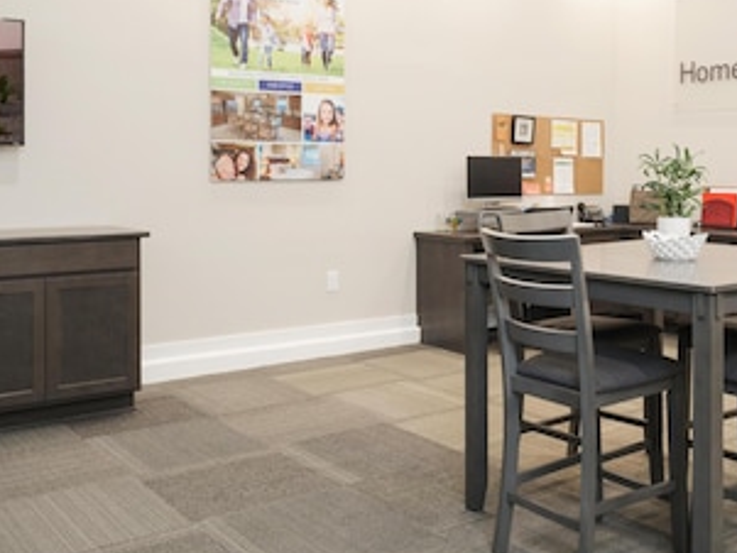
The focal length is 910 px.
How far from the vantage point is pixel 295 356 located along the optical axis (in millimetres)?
5596

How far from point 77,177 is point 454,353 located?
2478 mm

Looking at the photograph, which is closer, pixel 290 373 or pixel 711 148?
pixel 290 373

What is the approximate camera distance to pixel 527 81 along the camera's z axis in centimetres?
650

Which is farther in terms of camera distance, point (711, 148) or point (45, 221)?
point (711, 148)

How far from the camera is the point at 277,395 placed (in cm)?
480

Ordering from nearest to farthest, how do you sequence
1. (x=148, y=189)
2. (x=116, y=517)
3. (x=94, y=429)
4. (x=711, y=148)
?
(x=116, y=517) → (x=94, y=429) → (x=148, y=189) → (x=711, y=148)

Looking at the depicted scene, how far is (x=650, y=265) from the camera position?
9.21ft

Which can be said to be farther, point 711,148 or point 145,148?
point 711,148

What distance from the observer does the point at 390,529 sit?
2997mm

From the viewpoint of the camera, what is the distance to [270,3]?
533 cm

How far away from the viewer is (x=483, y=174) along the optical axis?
6.03 metres

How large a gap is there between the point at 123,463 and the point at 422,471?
3.95 feet

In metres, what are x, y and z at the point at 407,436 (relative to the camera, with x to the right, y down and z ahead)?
(0.18, 0.70, 4.02)

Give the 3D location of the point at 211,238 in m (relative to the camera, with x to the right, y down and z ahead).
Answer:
(-0.89, -0.22, 5.27)

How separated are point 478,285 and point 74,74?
2.77 m

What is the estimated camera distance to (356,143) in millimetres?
5734

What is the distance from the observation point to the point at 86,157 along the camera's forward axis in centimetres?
483

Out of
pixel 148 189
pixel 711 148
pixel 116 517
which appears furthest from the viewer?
pixel 711 148

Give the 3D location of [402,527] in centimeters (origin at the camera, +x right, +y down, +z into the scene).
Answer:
(12, 82, 301)

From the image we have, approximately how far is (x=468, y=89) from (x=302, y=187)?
1.48 m

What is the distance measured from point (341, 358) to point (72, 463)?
217 cm

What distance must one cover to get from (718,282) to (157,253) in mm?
3433
